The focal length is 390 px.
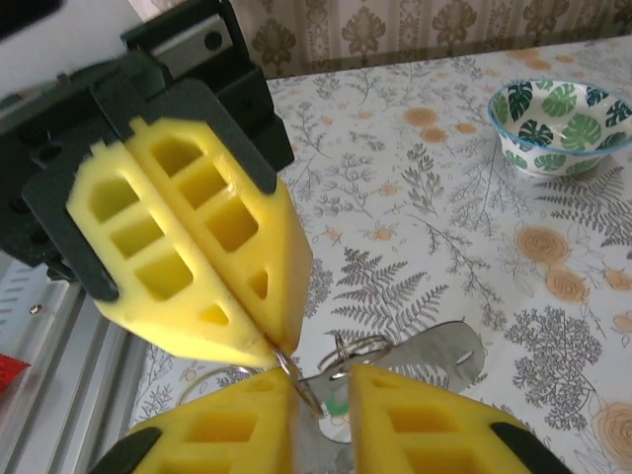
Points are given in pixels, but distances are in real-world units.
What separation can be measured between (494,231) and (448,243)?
42 millimetres

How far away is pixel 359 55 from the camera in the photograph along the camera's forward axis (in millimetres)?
627

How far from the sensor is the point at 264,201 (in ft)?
0.301

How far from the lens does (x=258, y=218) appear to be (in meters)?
0.091

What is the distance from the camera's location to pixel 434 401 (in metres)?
0.071

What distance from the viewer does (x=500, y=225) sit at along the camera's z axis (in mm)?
335

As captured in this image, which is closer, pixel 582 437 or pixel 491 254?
pixel 582 437

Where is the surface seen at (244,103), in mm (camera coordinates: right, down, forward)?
(-27, -48, 139)

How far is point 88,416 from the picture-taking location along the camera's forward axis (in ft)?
0.859

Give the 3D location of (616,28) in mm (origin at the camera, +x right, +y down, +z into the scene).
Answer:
(485, -339, 622)

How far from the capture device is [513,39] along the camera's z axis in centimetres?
62.3

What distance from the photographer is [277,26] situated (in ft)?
1.915

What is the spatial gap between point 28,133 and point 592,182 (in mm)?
424

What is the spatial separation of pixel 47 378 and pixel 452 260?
0.323m

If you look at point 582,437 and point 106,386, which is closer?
point 582,437

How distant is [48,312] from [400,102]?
0.438m

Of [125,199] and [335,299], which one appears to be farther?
[335,299]

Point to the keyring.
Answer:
(434,346)
